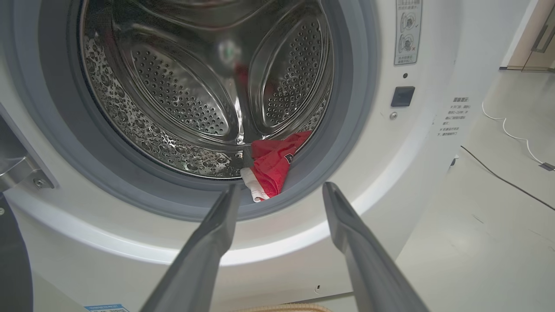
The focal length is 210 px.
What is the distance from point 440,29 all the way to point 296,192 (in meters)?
0.22

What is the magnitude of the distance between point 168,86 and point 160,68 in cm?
4.2

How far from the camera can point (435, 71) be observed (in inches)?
7.84

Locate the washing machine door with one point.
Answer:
(13, 260)

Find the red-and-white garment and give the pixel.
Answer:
(273, 163)

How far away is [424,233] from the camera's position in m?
0.72

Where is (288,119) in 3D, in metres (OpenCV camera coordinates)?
(0.031, -0.129, 0.580)

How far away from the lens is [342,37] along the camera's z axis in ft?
0.63

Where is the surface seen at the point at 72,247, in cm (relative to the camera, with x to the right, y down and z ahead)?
(-26.5, 10.5, 25.8)

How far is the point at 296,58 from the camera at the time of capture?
50.3cm

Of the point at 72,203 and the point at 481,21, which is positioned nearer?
the point at 481,21

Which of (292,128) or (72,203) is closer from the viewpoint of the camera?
(72,203)

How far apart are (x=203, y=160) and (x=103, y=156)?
0.29 metres

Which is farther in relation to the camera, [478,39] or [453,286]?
[453,286]

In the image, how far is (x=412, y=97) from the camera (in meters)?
0.21

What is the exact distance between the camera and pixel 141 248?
284 mm

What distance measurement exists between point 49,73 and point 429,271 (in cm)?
86.9

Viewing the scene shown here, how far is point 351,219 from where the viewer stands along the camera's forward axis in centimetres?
7.7

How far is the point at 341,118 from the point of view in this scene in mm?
228
